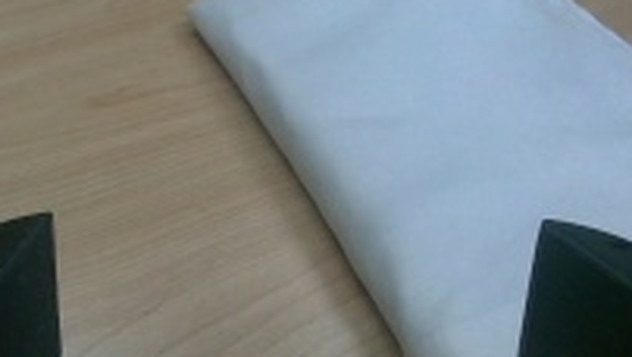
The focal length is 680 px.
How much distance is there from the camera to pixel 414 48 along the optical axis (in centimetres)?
26.4

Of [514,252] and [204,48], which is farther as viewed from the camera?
[204,48]

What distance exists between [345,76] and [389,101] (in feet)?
0.059

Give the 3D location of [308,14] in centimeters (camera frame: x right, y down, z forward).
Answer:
(-0.4, -6.3, 26.5)

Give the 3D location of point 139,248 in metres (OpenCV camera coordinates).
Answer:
(-0.057, 0.023, 0.212)

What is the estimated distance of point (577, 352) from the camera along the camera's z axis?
9.2 cm

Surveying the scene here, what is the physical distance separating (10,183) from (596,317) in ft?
0.629

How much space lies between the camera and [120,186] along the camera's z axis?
22.8cm

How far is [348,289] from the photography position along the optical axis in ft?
0.711

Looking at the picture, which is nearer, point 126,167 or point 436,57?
point 126,167

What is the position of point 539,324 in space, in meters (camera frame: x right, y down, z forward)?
(0.031, 0.021, 0.100)

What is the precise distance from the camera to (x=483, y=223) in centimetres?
21.5

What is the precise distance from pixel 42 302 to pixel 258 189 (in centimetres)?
15.2

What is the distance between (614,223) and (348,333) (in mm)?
93

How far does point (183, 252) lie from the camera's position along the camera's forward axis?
215 mm

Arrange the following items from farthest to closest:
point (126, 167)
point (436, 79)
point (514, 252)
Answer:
1. point (436, 79)
2. point (126, 167)
3. point (514, 252)

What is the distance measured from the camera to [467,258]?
0.674 feet

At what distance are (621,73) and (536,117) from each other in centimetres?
4.6

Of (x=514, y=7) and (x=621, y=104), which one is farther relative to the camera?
(x=514, y=7)

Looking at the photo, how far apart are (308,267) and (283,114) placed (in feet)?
0.179

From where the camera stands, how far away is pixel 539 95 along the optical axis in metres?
0.267

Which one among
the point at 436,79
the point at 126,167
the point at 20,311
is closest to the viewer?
the point at 20,311

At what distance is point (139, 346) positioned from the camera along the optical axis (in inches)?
7.48
